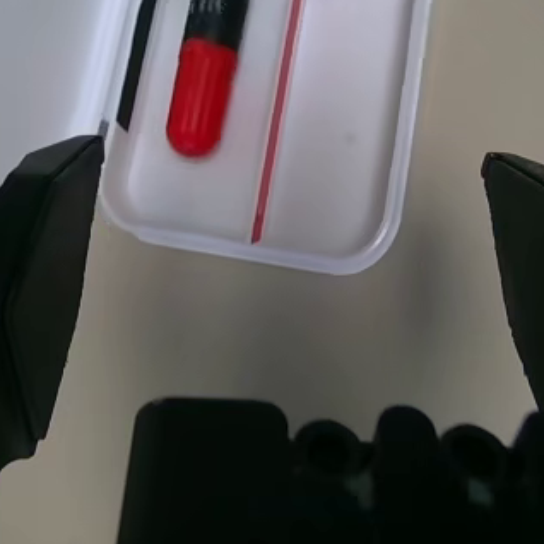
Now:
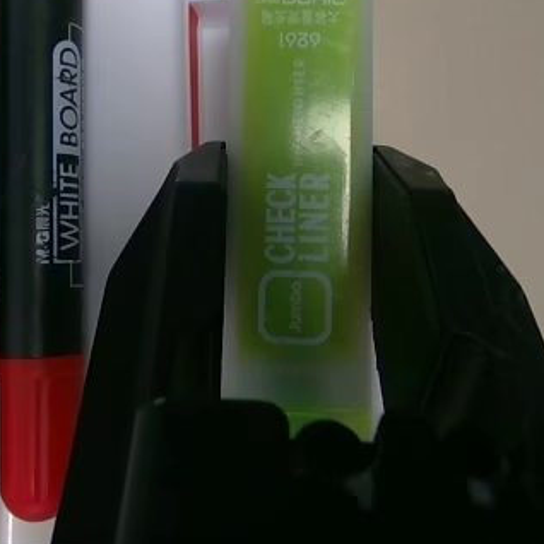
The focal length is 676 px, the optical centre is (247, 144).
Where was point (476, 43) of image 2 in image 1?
out of view
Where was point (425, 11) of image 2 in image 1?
out of view
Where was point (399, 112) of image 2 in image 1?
out of view
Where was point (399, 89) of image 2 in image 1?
out of view
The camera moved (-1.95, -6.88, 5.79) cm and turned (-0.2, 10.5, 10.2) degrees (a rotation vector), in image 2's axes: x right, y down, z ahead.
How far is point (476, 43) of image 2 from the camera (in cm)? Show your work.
In image 1: out of view, so can't triangulate
Depth ≈ 15.9 cm
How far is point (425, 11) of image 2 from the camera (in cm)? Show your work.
In image 1: out of view, so can't triangulate
Depth ≈ 16.2 cm
